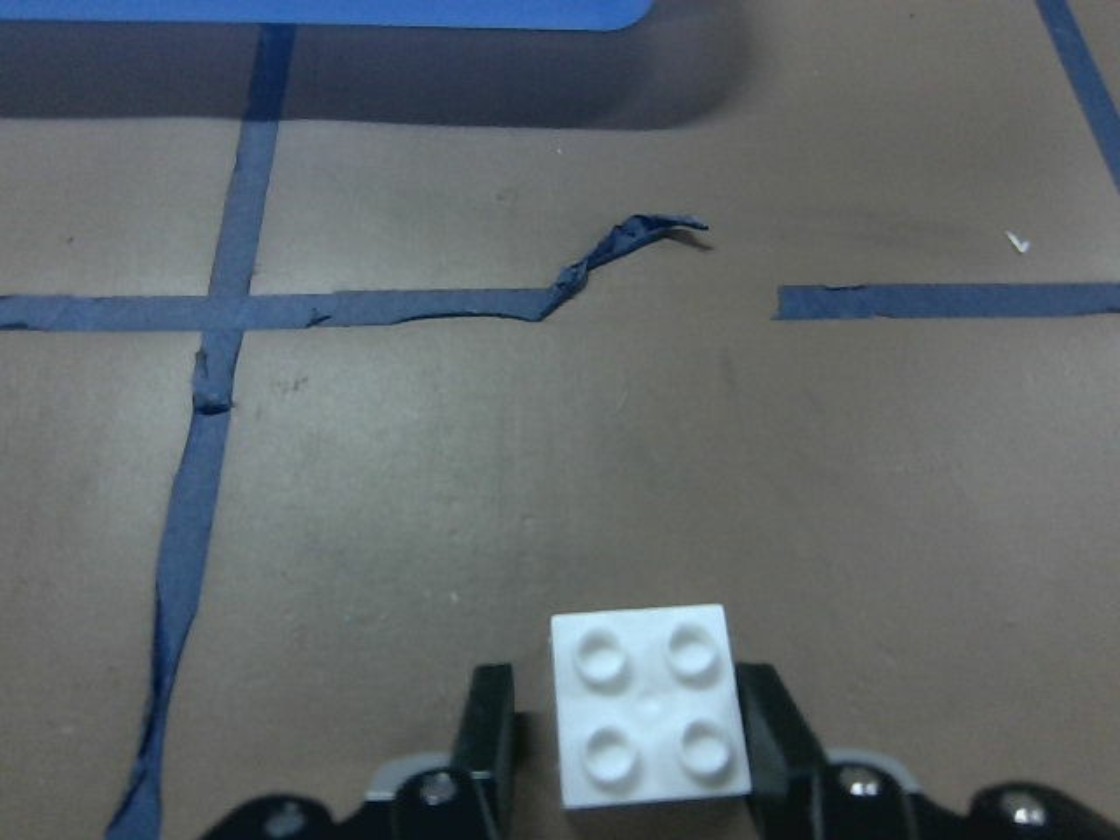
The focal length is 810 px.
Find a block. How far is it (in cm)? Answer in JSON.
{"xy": [648, 704], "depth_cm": 13.9}
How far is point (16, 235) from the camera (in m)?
0.208
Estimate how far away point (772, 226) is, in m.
0.214
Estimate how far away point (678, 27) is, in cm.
24.7
